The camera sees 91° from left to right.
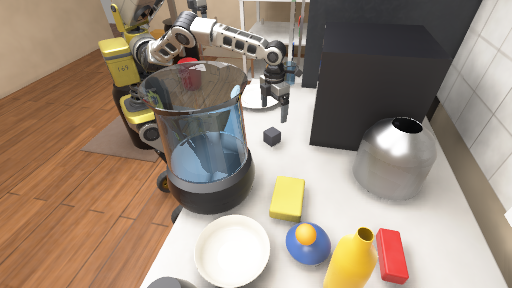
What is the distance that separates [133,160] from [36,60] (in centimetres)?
272.5

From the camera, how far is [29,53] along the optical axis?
3.487 meters

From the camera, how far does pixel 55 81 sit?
140.96 inches

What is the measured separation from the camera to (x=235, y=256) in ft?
2.109

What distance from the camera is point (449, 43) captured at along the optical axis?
1049mm

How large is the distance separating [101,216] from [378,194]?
1885 mm

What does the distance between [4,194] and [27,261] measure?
78.5cm

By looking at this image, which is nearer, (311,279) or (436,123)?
(311,279)

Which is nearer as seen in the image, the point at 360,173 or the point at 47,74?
the point at 360,173

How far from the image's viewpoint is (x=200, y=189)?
2.257 feet

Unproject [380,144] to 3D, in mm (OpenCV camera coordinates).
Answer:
(347, 1, 707)

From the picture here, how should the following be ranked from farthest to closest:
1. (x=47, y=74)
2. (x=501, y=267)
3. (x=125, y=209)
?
1. (x=47, y=74)
2. (x=125, y=209)
3. (x=501, y=267)

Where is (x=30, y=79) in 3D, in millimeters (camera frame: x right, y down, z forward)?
(-3152, -902, 3541)

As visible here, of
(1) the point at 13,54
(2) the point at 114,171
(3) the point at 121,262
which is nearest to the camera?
(3) the point at 121,262

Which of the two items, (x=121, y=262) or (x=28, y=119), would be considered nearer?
(x=121, y=262)

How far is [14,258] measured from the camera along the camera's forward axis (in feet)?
5.325

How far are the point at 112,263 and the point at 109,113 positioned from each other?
188.9 centimetres

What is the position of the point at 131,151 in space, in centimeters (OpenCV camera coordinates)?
(-116.3, 7.0, 236.7)

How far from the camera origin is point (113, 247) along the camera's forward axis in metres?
1.663

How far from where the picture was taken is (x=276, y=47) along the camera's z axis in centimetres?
73.2

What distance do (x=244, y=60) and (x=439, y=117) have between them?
8.087ft

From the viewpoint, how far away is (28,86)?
348.2 cm

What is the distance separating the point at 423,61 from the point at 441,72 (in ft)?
0.202
